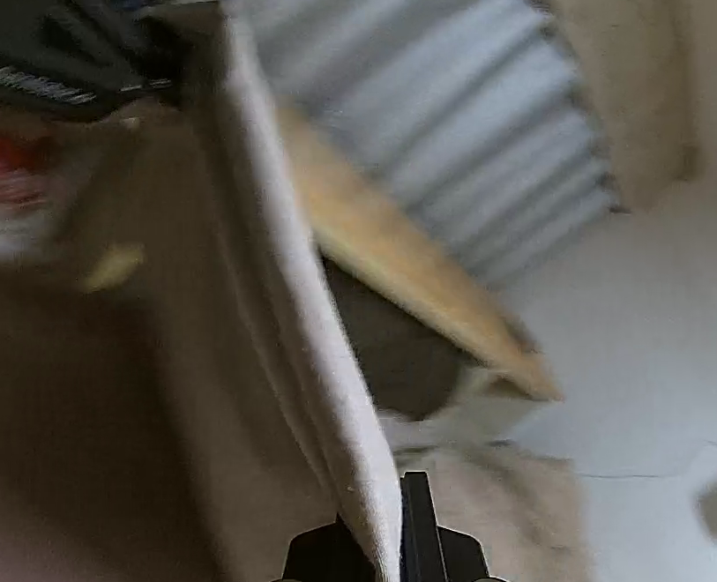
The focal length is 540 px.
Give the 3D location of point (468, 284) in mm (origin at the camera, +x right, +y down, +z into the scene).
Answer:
(208, -14, 1021)

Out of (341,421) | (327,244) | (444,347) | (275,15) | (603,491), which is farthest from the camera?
(603,491)

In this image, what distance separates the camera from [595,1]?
0.730m

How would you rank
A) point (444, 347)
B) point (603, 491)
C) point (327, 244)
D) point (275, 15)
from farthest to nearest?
point (603, 491) → point (444, 347) → point (275, 15) → point (327, 244)

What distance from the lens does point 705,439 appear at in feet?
3.123

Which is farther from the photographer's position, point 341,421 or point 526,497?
point 526,497

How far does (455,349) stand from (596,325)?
48.5 centimetres

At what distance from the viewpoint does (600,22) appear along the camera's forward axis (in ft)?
2.514

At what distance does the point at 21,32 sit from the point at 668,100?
3.747 ft

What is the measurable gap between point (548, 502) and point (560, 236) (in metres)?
0.645

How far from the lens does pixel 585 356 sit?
117.0cm

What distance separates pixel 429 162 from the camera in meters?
0.925

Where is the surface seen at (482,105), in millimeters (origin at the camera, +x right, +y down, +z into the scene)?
(203, -314, 863)

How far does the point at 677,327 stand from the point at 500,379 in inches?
17.09

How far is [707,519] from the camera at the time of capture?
2.912ft

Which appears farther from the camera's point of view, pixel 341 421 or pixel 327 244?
pixel 327 244

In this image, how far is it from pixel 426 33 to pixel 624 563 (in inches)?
42.35

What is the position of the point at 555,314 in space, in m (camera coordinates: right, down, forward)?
(0.468, 0.050, 1.245)

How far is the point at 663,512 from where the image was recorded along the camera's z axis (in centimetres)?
94.7

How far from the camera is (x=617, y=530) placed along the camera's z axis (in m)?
0.989

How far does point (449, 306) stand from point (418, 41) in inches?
15.23

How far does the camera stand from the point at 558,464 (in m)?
0.890

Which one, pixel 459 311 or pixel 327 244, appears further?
pixel 459 311
